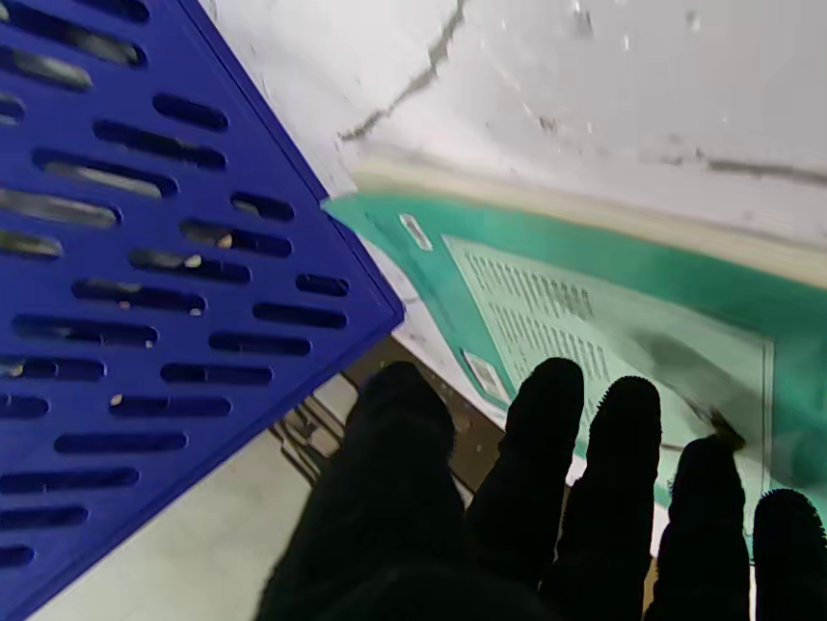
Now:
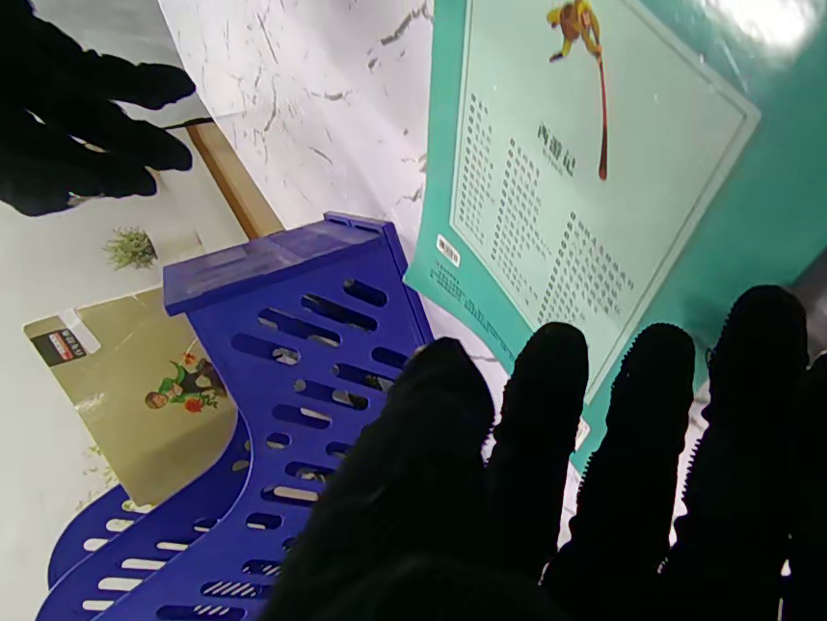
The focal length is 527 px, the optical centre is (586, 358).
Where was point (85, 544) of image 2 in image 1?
out of view
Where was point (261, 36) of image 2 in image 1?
out of view
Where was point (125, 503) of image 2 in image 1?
out of view
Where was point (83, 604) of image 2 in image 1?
out of view
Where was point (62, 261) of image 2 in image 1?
out of view
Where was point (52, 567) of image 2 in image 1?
out of view
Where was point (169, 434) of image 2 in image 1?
out of view
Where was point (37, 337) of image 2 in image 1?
out of view
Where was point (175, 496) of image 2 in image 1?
out of view
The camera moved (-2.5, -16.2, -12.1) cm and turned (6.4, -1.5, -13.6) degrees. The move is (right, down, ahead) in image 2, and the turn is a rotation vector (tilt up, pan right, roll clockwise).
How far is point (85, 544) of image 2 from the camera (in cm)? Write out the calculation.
Match in image 1: out of view, so can't triangulate
Estimated depth: about 39.7 cm
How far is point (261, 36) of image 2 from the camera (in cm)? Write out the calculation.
Match in image 1: out of view, so can't triangulate
Estimated depth: about 37.9 cm
